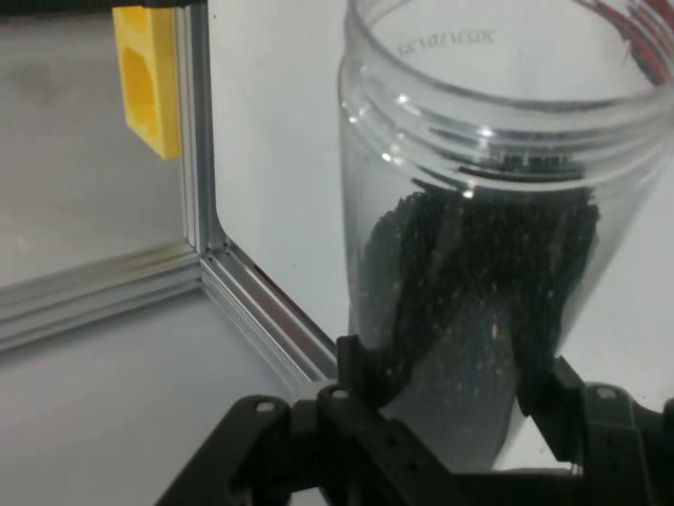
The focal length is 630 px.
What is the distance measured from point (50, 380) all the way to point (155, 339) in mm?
139

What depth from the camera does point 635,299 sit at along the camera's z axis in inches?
13.09

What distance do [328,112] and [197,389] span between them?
45.0 cm

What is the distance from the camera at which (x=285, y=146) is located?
0.591 m

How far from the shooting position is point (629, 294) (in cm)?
33.4

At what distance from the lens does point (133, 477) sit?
2.318 feet

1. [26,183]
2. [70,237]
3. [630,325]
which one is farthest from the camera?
[26,183]

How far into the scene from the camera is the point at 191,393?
0.809m

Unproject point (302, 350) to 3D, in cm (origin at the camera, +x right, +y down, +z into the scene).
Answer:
(-4.4, 12.5, 81.0)

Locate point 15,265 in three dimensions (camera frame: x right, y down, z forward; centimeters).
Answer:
(-50.1, 1.9, 100.2)

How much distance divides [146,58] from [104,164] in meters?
0.475

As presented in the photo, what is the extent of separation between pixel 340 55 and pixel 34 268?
2.372ft

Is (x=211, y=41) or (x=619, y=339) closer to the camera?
(x=619, y=339)

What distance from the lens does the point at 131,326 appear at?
908 millimetres

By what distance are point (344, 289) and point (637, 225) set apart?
297 mm

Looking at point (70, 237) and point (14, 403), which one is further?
point (70, 237)

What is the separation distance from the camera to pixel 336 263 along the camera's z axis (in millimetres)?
573

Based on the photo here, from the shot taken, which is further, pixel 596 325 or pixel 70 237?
pixel 70 237

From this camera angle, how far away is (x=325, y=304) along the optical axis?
24.08 inches

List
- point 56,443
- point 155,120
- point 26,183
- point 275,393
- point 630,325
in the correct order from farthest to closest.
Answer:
1. point 26,183
2. point 155,120
3. point 275,393
4. point 56,443
5. point 630,325

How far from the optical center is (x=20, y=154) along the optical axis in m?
1.269

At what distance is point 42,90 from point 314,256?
3.921 ft

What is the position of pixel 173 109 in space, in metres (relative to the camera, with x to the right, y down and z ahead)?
(-0.224, -0.197, 0.877)
